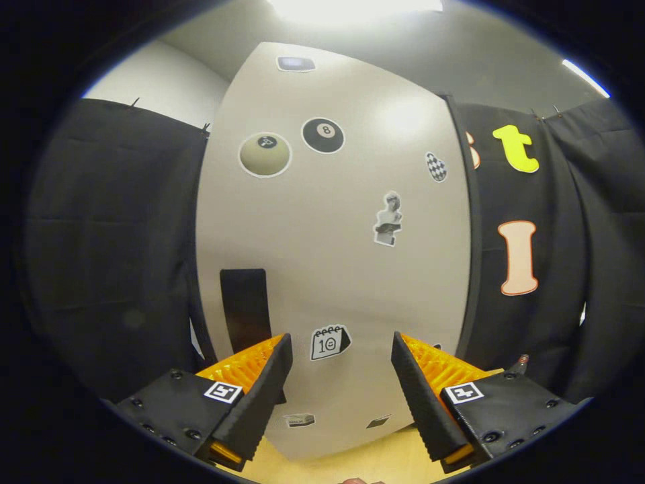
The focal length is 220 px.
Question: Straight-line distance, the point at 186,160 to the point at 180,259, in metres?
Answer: approx. 0.584 m

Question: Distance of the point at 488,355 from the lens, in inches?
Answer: approx. 22.1 in

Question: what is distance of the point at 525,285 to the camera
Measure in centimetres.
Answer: approx. 52.6 cm

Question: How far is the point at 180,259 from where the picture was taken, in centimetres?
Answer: approx. 88.5 cm

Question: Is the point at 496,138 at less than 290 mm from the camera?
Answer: no

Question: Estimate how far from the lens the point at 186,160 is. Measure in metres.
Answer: approx. 0.930 m

